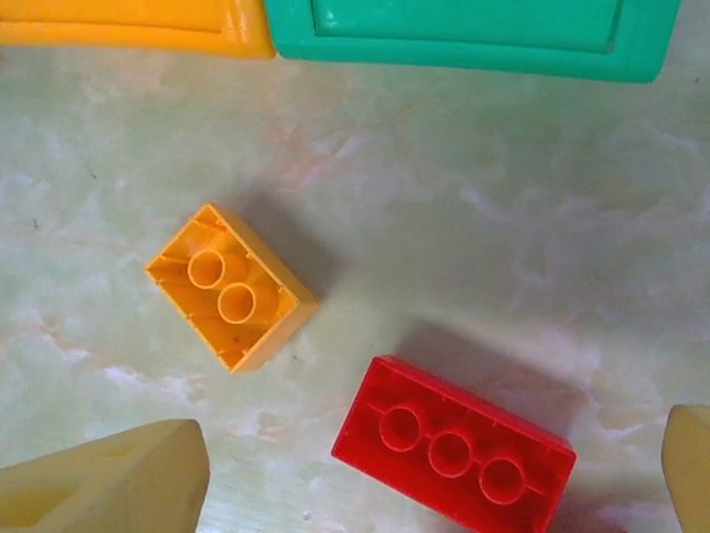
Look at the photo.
Q1. Which side of the image has the green bin at 476,3 in it, right or left?
A1. right

Q2. If arms enter from the left and right edges of the photo and the nearer arm always does the grasp, should the right arm take the green bin at 476,3?
A2. yes

